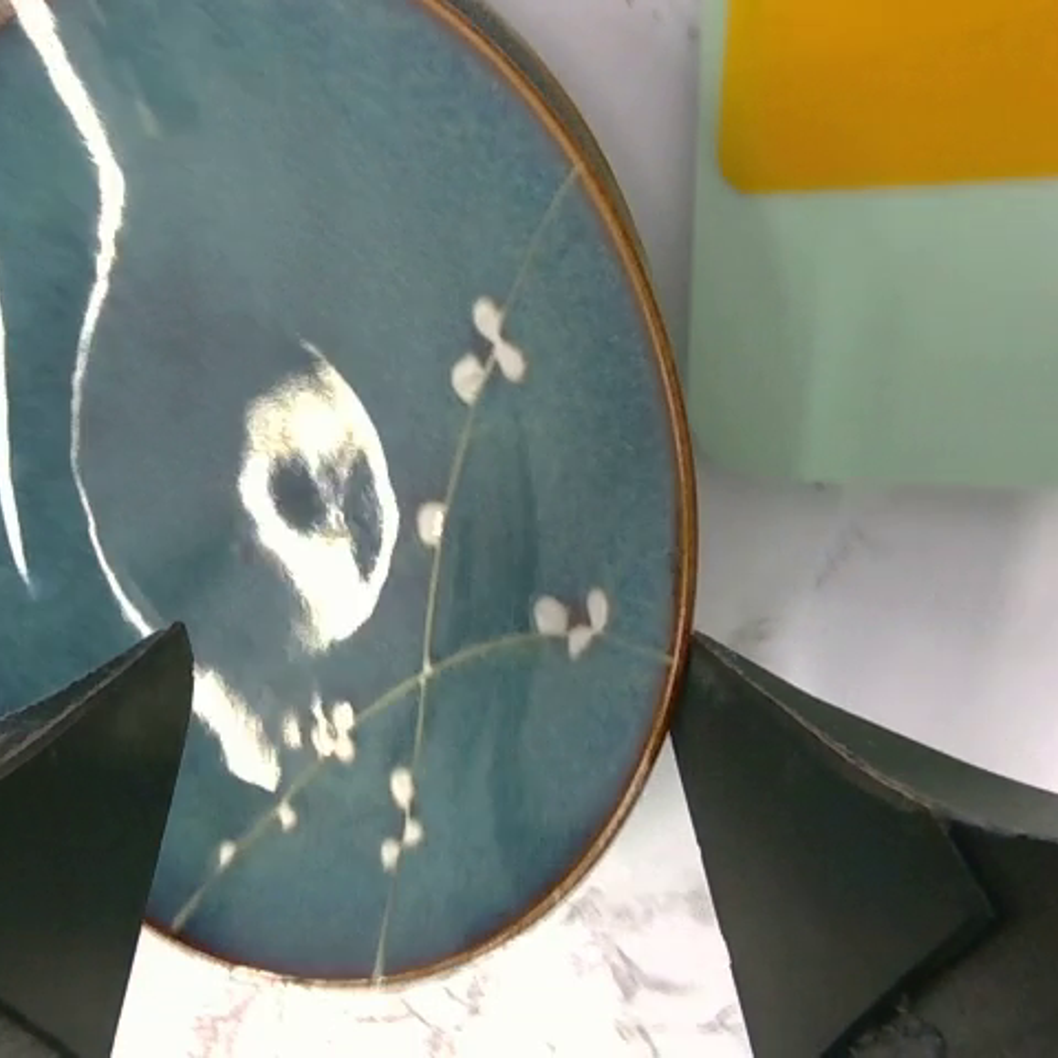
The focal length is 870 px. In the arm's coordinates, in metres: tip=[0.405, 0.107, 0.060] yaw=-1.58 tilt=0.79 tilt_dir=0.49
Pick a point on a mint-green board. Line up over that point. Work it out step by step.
Mint-green board: pixel (948, 336)
Spot straight below the gripper: (476, 617)
Error right in the picture ≈ 0.077 m
Error up in the picture ≈ 0.053 m
Picture right, in the arm's axes = (cos(yaw), sin(yaw)) = (cos(-1.58), sin(-1.58)) = (-0.009, -1.000)
Picture up, in the arm's axes = (-sin(yaw), cos(yaw)) = (1.000, -0.009)
Move = error right × picture right + error up × picture up = 0.077 × (-0.009, -1.000) + 0.053 × (1.000, -0.009) = (0.052, -0.077) m
New position = tip + move = (0.405, 0.107) + (0.052, -0.077) = (0.457, 0.030) m
Distance to move = √(0.052² + (-0.077)²) = 0.093 m
Lined up before the move (within 0.02 m)? 0.093 ≥ 0.02, so no
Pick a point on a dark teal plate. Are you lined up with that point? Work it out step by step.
Dark teal plate: pixel (217, 254)
Spot straight below the gripper: (476, 617)
Error right in the picture ≈ -0.061 m
Error up in the picture ≈ 0.072 m
Picture right, in the arm's axes = (cos(yaw), sin(yaw)) = (cos(-1.58), sin(-1.58)) = (-0.009, -1.000)
Picture up, in the arm's axes = (-sin(yaw), cos(yaw)) = (1.000, -0.009)
Move = error right × picture right + error up × picture up = -0.061 × (-0.009, -1.000) + 0.072 × (1.000, -0.009) = (0.073, 0.060) m
New position = tip + move = (0.405, 0.107) + (0.073, 0.060) = (0.478, 0.167) m
Distance to move = √(0.073² + 0.060²) = 0.094 m
Lined up (within 0.02 m)? 0.094 ≥ 0.02, so no
